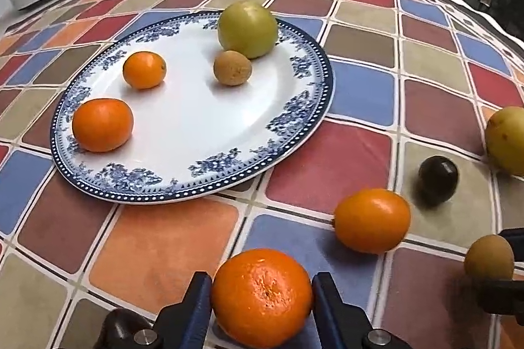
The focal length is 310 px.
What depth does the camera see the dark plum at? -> 145 mm
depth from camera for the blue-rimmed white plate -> 196 mm
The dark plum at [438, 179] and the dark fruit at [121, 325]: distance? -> 170 mm
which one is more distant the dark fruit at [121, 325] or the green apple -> The green apple
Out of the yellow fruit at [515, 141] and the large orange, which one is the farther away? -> The yellow fruit
